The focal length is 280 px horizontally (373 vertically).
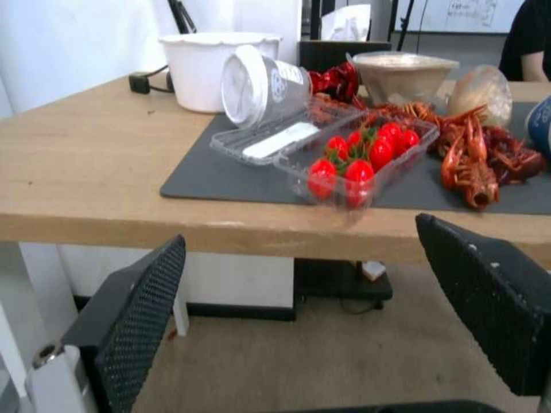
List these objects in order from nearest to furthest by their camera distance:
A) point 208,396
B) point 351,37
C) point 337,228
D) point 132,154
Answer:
point 337,228, point 132,154, point 351,37, point 208,396

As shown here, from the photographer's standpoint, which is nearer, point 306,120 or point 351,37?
point 306,120

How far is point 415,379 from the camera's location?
0.955 m

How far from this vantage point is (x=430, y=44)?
253.7 centimetres

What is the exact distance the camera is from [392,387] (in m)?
0.933

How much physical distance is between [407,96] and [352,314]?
2.819ft

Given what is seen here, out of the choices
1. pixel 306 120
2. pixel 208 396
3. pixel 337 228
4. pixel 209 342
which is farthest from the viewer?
pixel 209 342

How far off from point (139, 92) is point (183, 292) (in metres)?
0.636

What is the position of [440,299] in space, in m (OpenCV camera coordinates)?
(0.724, 0.291, 1.236)

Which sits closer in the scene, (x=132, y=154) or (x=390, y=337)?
(x=132, y=154)

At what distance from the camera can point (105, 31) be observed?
30.14 inches

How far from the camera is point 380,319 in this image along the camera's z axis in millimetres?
1143

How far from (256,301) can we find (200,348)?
0.247m

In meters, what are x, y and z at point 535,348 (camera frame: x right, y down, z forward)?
(0.061, 0.024, 0.065)

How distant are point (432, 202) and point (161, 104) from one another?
1.545 ft

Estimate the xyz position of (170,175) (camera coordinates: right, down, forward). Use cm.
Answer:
(-11.1, -2.8, 28.7)

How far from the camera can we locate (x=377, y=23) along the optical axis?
237.2cm

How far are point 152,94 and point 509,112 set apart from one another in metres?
0.622

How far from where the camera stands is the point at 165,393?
901 millimetres

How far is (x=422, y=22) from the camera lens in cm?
224.4

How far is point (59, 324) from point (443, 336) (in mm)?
1473

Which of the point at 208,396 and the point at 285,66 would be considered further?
the point at 208,396

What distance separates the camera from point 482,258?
0.266ft
